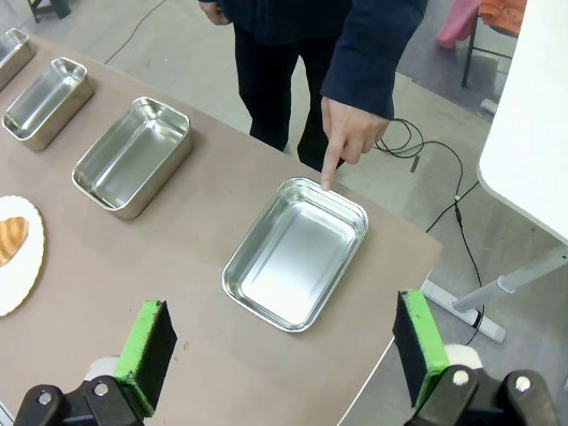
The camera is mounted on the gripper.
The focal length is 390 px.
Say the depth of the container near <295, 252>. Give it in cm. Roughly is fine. 53 cm
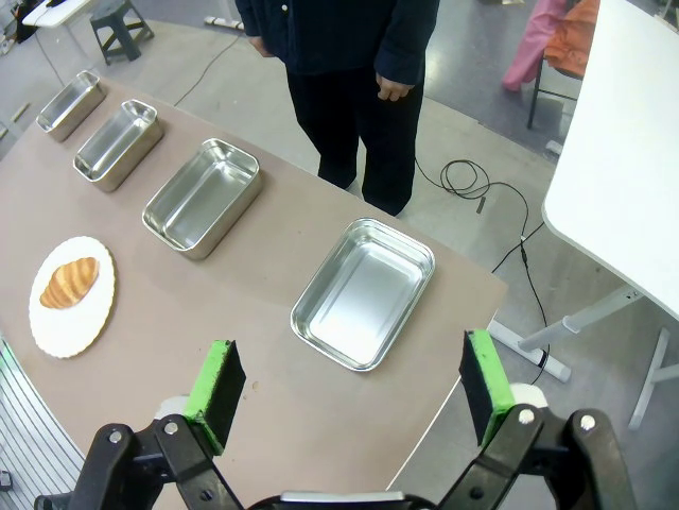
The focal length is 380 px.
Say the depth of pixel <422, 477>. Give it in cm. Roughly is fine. 122 cm
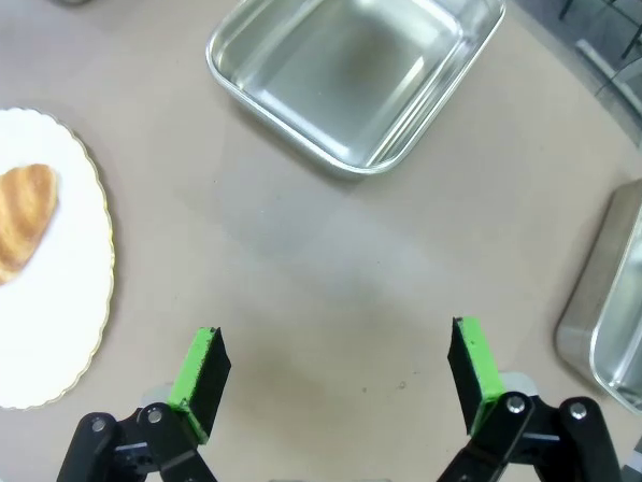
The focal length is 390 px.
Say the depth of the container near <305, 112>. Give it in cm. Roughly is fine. 25 cm
